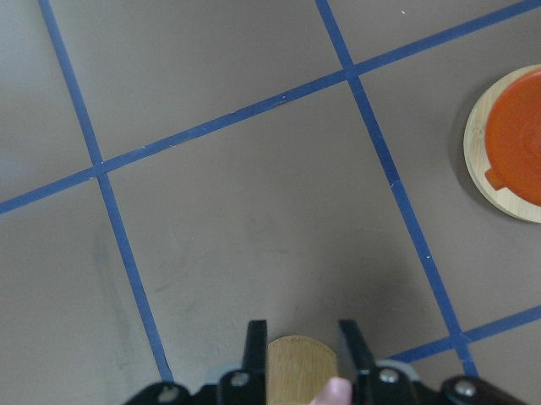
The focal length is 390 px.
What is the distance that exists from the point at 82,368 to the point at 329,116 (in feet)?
1.005

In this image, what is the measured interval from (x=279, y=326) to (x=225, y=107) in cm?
19.4

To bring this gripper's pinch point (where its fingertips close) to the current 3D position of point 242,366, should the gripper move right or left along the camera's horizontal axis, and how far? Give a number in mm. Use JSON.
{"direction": "left", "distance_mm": 21}

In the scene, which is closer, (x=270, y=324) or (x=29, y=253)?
(x=270, y=324)

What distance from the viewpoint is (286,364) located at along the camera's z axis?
263mm

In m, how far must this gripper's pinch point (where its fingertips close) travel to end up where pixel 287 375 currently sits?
0.096

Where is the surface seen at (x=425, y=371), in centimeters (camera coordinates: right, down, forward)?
(12.4, 13.7, 31.6)

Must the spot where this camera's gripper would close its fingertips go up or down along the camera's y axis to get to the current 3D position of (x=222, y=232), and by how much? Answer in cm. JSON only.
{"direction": "up", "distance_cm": 3.2}

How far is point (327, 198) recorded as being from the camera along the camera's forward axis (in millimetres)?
332

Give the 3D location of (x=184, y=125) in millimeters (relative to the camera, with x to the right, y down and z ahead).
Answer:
(-77, -68, 347)

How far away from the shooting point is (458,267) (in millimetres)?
319

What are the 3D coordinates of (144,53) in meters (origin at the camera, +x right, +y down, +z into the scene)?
(-0.116, -0.135, 0.355)

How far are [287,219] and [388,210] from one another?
0.084 metres

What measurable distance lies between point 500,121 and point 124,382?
0.341 m

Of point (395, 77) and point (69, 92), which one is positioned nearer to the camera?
point (395, 77)

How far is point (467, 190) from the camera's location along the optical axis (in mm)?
322

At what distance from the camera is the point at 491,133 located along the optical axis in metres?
0.196

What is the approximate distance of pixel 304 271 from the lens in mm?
330

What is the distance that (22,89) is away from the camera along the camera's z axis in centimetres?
36.4

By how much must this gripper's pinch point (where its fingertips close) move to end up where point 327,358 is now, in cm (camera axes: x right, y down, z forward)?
(3.0, 5.9, 13.3)

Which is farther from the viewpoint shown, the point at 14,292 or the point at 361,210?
the point at 14,292

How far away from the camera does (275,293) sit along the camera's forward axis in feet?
1.085

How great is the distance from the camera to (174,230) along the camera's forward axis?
1.122 feet

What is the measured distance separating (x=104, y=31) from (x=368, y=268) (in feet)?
1.042

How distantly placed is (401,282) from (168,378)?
212 mm
